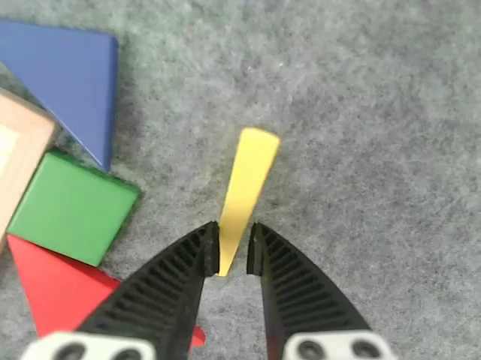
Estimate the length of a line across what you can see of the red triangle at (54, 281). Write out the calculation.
True span ≈ 3.4 cm
Edges: (36, 327), (64, 256)
Span in the image = sqrt((64 - 36)^2 + (327 - 256)^2) = 76 px
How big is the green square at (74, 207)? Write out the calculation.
True span ≈ 3.8 cm
Edges: (55, 250), (92, 169)
Span in the image = sqrt((92 - 55)^2 + (250 - 169)^2) = 89 px
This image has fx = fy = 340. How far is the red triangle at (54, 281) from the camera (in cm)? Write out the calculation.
Distance from the camera = focal length * true span / span in the image = 340 * 3.4 / 76 = 15.2 cm
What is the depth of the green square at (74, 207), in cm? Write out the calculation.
Distance from the camera = focal length * true span / span in the image = 340 * 3.8 / 89 = 14.5 cm
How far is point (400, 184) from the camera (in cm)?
17.5
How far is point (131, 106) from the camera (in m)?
0.144
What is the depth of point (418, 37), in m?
0.159
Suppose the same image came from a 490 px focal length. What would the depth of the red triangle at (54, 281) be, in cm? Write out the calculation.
Distance from the camera = focal length * true span / span in the image = 490 * 3.4 / 76 = 21.9 cm
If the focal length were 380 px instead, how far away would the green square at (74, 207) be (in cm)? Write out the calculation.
Distance from the camera = focal length * true span / span in the image = 380 * 3.8 / 89 = 16.2 cm
